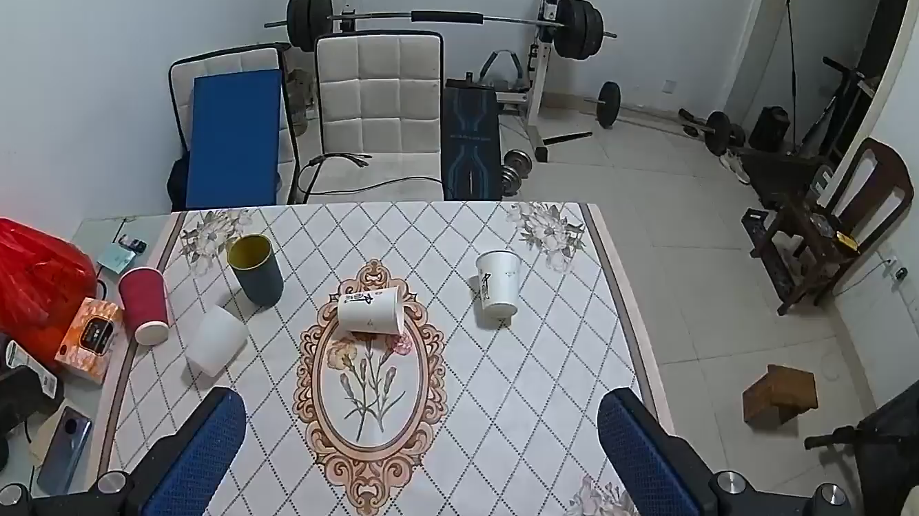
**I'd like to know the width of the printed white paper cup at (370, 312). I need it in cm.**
6.2 cm

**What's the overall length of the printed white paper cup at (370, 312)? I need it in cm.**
9.6 cm

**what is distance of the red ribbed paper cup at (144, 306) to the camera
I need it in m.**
0.567 m

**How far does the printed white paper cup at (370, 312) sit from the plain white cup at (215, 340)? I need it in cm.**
22.9 cm

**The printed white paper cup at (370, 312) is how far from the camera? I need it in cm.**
58.4 cm

